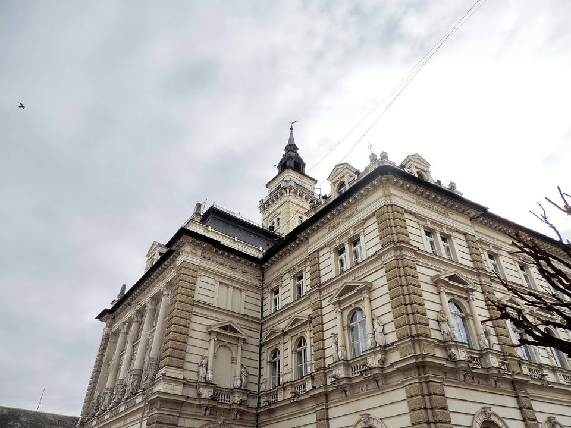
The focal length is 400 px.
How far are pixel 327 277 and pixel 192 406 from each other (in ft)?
38.7

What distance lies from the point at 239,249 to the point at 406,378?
1976cm

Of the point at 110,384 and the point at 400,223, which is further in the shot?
the point at 110,384

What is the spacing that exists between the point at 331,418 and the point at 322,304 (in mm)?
6698

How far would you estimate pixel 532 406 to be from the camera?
67.9ft

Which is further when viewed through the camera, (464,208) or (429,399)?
(464,208)

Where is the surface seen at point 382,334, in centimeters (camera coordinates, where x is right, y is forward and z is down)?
(494, 2019, 615)

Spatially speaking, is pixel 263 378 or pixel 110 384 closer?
pixel 263 378

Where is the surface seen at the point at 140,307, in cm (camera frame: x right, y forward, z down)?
(-1272, 3491, 822)

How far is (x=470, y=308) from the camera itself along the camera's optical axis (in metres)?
22.1

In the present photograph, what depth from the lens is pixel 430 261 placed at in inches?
892

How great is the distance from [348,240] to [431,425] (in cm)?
1169

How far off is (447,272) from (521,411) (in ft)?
24.8

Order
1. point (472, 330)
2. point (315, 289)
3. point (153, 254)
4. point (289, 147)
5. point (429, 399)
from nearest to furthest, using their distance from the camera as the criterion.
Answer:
point (429, 399) < point (472, 330) < point (315, 289) < point (153, 254) < point (289, 147)

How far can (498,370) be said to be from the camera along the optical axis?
771 inches

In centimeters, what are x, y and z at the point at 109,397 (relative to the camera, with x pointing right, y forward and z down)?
(-1478, 3331, 1542)

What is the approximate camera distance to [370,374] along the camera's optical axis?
19.6m

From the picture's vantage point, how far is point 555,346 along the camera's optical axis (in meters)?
7.06

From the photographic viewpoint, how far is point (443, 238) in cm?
2544

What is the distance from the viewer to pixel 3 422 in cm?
6094

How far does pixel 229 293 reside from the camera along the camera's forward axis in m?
31.4

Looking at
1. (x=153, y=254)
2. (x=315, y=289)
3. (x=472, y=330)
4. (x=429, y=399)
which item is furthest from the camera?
(x=153, y=254)

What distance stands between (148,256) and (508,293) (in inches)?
1241
